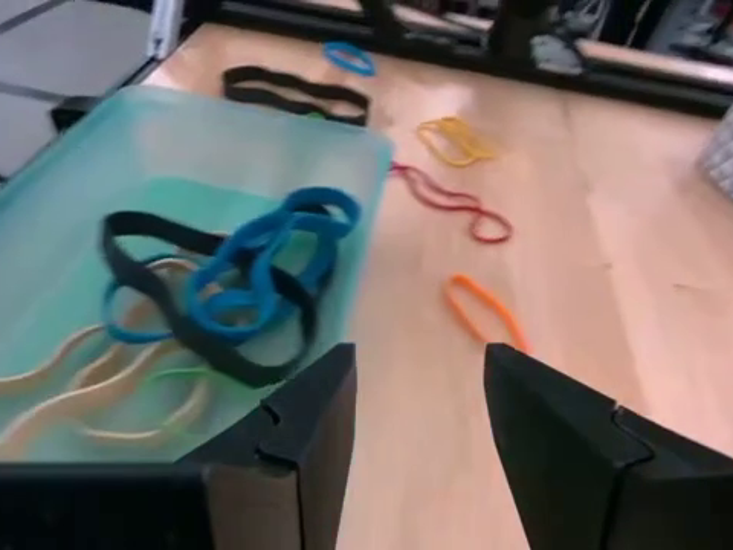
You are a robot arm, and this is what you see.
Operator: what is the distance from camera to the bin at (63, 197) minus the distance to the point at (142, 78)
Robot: Just about -16.0 cm.
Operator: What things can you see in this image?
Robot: I can see a translucent teal bin, blue, black, tan, green, red, yellow and orange rubber bands, a wooden tabletop, and black gripper fingers.
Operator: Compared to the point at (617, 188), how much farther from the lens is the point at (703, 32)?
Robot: About 240.6 cm.
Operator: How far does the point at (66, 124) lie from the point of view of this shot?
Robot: Looks like 40.5 cm.
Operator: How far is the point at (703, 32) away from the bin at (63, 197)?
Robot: About 359.1 cm.
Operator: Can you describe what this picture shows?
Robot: A gripper with two black fingers is over a light wooden table, where rubber bands of several colours lie loose beside a translucent teal bin holding more bands.
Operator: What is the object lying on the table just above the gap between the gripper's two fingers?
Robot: It is an orange rubber band.
